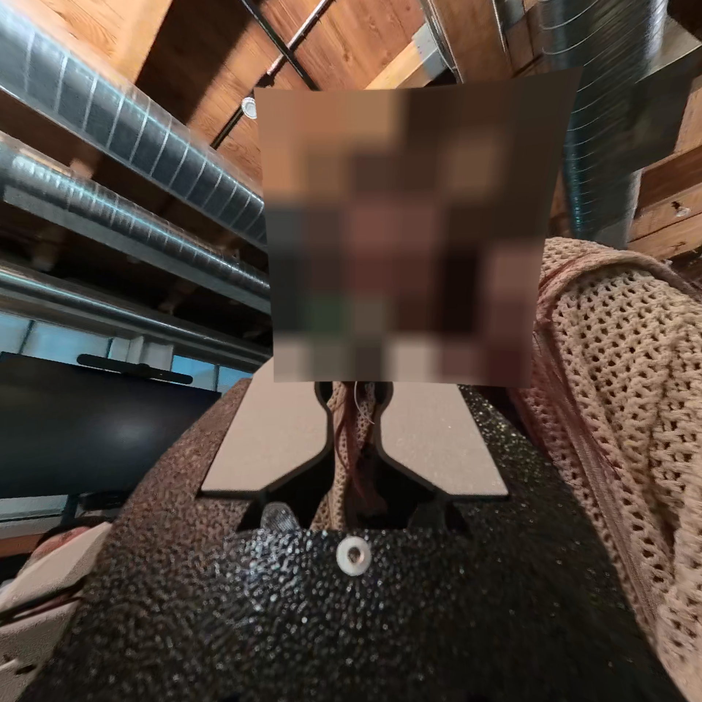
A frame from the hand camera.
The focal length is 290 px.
Quick sanity check: the beige knit sweater at (615, 380) more than 0.077 m out from the camera?
yes
Quick sanity check: the spot at pixel (685, 339) more than 0.3 m out from the camera?
no
Quick sanity check: the spot at pixel (660, 298) more than 0.11 m out from the camera?
yes
